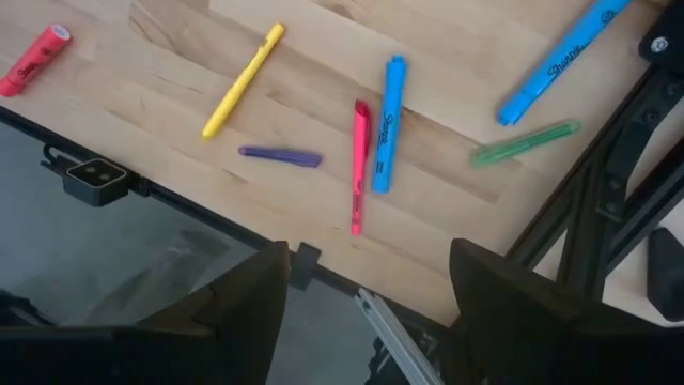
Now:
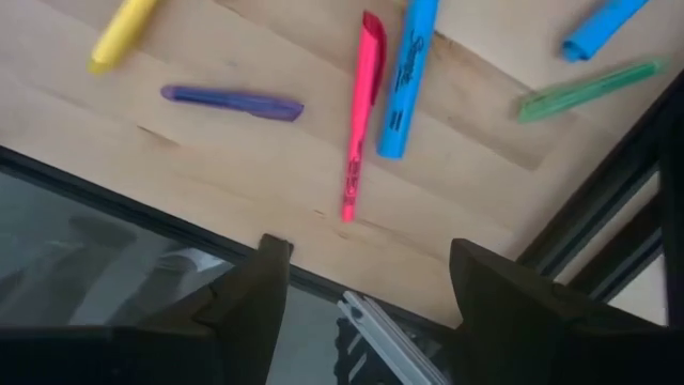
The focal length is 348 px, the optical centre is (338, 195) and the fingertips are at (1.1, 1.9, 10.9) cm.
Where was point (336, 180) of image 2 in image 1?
[347, 207]
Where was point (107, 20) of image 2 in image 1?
[211, 111]
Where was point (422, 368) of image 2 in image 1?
[418, 362]
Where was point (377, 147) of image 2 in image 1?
[371, 185]
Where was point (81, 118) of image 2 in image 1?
[194, 166]
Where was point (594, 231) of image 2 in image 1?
[542, 253]
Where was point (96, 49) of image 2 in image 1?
[205, 128]
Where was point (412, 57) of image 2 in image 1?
[386, 127]
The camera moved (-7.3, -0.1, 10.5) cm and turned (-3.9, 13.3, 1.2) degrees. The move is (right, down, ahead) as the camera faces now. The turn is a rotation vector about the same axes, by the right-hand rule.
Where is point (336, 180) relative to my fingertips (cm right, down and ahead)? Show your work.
In image 1: (347, 207)
Lens distortion: small
With the camera's turn undone = (347, 207) rotated by (3.9, -13.3, -1.2) degrees = (265, 184)
Disparity in x = 265 - 336 = -71 px
Pixels from centre = 265 - 338 = -73 px
Depth = (focal length · move right - pixels from centre · move ahead) / disparity = (348 · (-7.3) - (-73) · 10.5) / (-71) = (-2540.4 - (-766.5)) / (-71) = -1773.9 / (-71) = 25.0 cm
Right of the camera = (x - centre x) · depth / focal length = (336 - 338) · 25.0 / 348 = -0.1 cm
Down from the camera = (y - centre y) · depth / focal length = (180 - 195) · 25.0 / 348 = -1.1 cm
Offset = (right, down, depth) - fingertips = (-0.1, -1.1, 25.0) - (1.1, 1.9, 10.9) = (-1.2, -3.0, 14.1) cm
Between the fingers? no
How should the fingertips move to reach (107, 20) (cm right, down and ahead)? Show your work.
In image 1: (211, 111)
Lens distortion: small
With the camera's turn undone = (211, 111) rotated by (3.9, -13.3, -1.2) degrees = (103, 77)
Disparity in y = 77 - 20 = 57 px
Pixels from centre = 77 - 195 = -118 px
Depth = (focal length · move down - pixels from centre · move ahead) / disparity = (348 · (-0.1) - (-118) · 10.5) / 57 = (-34.8 - (-1239)) / 57 = 1204.2 / 57 = 21.1 cm
Right of the camera ≈ -14.2 cm
Down from the camera ≈ -10.7 cm
Offset = (right, down, depth) - fingertips = (-14.2, -10.7, 21.1) - (1.1, 1.9, 10.9) = (-15.3, -12.6, 10.2) cm
Between the fingers? no
